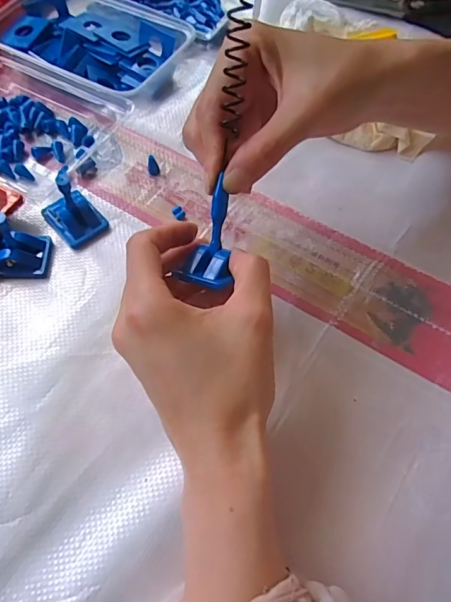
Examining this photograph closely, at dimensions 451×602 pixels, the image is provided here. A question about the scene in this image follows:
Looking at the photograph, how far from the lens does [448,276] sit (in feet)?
1.08

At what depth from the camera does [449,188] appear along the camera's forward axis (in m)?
0.38

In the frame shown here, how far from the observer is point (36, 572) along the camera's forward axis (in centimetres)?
22.0

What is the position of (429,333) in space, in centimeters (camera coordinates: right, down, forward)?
(13.4, 2.3, 30.4)

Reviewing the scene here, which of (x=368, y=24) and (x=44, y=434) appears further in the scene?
(x=368, y=24)

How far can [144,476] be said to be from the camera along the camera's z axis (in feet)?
0.81

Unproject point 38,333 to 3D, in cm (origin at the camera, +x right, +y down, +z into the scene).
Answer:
(-12.5, 2.3, 28.6)

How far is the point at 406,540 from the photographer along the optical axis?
241 millimetres

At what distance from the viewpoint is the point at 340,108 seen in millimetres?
249

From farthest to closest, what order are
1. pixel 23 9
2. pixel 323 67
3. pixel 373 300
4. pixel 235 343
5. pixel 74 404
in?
1. pixel 23 9
2. pixel 373 300
3. pixel 74 404
4. pixel 323 67
5. pixel 235 343

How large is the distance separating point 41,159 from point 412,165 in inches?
12.17

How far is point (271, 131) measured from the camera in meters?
0.23

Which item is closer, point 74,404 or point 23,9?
point 74,404

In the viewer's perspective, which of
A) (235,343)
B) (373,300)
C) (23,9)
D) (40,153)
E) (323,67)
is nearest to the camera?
(235,343)

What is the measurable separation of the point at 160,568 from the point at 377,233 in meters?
0.27

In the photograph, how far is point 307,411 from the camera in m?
0.27

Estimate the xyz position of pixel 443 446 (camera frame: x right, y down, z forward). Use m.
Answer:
(0.128, 0.088, 0.269)

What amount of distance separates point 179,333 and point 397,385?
155 mm

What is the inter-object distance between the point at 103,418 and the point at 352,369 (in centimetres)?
15.8

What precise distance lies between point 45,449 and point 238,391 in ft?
0.41

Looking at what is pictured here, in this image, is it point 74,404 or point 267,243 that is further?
point 267,243

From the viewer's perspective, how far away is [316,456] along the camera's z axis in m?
0.26

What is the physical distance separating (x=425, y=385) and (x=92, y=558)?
221 millimetres
